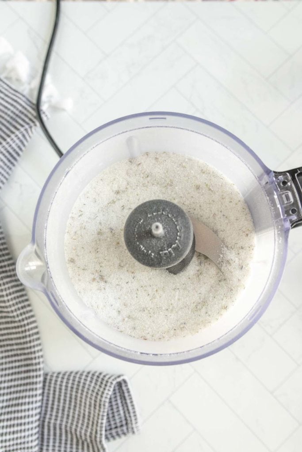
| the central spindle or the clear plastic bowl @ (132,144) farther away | the clear plastic bowl |
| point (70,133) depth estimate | 617 millimetres |
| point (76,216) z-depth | 470 millimetres |
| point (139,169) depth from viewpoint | 472 millimetres |
